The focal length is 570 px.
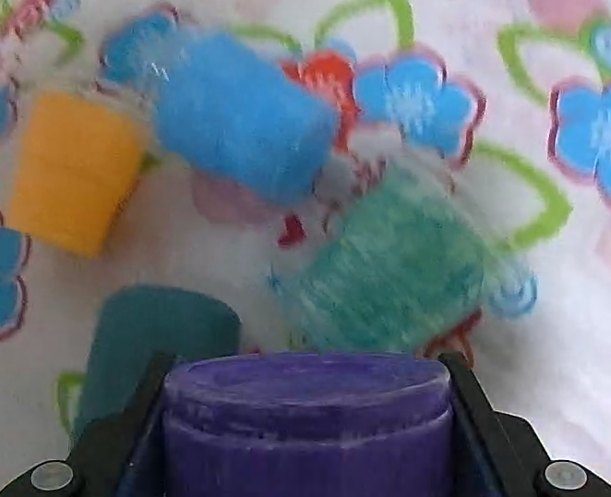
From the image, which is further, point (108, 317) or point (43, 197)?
point (43, 197)

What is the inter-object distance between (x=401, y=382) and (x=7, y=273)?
28.6 cm

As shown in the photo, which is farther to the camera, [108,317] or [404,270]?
[108,317]

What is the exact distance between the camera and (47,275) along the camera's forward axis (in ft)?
0.979

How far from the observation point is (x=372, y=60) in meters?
0.311

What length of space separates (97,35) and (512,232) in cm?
30.3

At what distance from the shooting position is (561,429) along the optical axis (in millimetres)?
224

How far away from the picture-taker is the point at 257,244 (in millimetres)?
282

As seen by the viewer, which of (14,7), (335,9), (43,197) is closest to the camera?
(43,197)

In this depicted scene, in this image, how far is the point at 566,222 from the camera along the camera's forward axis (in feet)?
0.845

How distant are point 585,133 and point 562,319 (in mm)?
103

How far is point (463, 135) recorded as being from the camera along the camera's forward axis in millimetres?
284

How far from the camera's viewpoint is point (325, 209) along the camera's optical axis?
11.14 inches

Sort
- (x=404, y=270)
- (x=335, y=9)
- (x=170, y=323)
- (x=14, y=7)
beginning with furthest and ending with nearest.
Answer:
(x=14, y=7) > (x=335, y=9) > (x=170, y=323) > (x=404, y=270)

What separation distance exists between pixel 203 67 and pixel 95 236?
100 millimetres

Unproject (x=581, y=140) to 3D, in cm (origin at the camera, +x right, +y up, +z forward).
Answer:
(14.5, 5.5, 27.1)

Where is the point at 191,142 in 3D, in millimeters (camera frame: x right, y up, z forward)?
(-53, 49, 256)

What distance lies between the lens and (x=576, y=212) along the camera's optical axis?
25.8cm

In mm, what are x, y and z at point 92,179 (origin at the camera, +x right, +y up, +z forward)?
(-103, 33, 261)

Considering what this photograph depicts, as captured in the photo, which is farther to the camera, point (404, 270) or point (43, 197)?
point (43, 197)

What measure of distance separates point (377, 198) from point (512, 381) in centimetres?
10.4

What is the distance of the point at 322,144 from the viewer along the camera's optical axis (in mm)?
258

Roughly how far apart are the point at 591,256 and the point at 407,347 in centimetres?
11.0
